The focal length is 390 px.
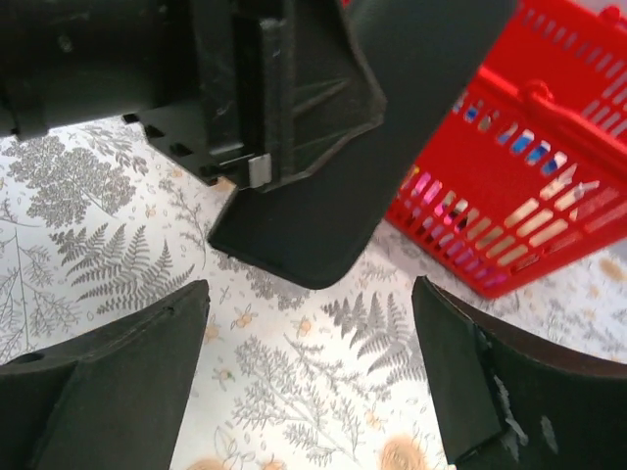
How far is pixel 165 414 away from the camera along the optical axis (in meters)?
0.107

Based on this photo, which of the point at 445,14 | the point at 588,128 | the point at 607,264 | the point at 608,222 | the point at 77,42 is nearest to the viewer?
the point at 77,42

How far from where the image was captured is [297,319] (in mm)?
399

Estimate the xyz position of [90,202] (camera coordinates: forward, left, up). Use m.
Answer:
(0.416, 0.243, 0.040)

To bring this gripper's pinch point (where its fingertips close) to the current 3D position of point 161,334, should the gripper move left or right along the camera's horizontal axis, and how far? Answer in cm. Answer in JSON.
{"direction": "left", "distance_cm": 4.0}

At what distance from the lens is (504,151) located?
1.102 ft

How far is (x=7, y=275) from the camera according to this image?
1.153ft

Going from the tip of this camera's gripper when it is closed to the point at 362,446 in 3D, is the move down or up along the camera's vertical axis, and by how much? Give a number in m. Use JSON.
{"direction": "down", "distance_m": 0.167}

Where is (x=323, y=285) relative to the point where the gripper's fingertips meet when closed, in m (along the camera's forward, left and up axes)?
(0.050, -0.007, -0.005)

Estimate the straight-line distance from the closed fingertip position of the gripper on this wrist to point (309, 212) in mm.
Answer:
42

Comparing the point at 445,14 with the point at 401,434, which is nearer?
the point at 445,14

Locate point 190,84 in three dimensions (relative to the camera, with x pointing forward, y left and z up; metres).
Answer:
(0.100, 0.032, 0.040)

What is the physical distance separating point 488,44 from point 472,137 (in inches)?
6.09

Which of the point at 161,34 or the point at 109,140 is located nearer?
the point at 161,34

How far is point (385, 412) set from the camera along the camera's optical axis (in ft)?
1.203

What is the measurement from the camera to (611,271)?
56.4 centimetres

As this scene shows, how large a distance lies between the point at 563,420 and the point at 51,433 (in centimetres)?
8.3

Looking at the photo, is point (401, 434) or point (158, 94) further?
point (401, 434)

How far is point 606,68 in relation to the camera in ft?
1.585

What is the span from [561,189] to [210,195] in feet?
1.185

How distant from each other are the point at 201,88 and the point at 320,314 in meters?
0.338

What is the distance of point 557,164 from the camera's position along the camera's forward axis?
1.059 feet

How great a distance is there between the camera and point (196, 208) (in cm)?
44.5

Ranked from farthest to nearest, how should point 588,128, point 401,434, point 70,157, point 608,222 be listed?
point 70,157 → point 401,434 → point 608,222 → point 588,128

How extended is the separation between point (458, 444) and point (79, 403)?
9.3 cm

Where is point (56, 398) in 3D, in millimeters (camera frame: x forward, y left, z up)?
(63, 42, -26)

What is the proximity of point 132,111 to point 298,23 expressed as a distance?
0.056 m
